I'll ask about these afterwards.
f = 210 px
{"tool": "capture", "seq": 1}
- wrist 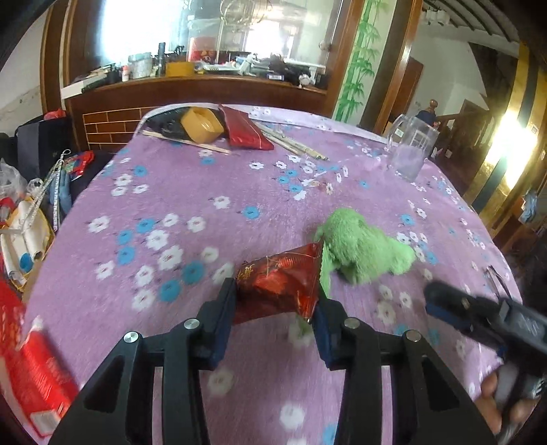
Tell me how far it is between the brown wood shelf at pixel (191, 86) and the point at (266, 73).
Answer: Just about 26.5 cm.
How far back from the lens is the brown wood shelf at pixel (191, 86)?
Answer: Depth: 55.2 cm.
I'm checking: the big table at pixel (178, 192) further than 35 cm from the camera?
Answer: no
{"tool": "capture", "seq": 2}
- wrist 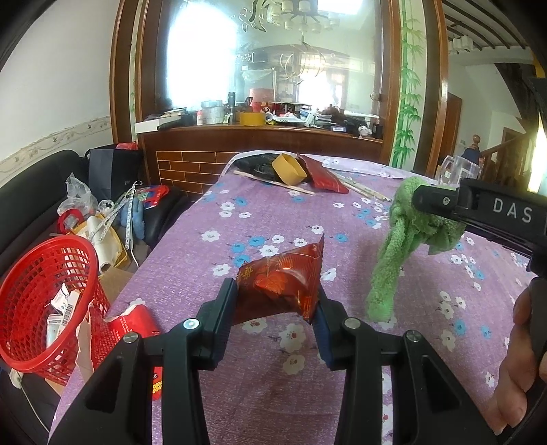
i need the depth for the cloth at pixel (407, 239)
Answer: Roughly 13.9 cm from the viewpoint.
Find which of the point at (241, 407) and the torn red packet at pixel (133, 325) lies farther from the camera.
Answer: The torn red packet at pixel (133, 325) is the more distant one.
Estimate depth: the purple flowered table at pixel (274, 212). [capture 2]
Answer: I'd estimate 33.6 cm.
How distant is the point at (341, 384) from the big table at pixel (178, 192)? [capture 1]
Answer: The distance is about 26.1 cm.
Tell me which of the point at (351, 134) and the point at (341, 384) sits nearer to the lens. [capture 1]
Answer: The point at (341, 384) is nearer the lens.
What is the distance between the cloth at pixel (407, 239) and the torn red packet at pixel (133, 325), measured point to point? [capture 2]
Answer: approx 22.7 cm
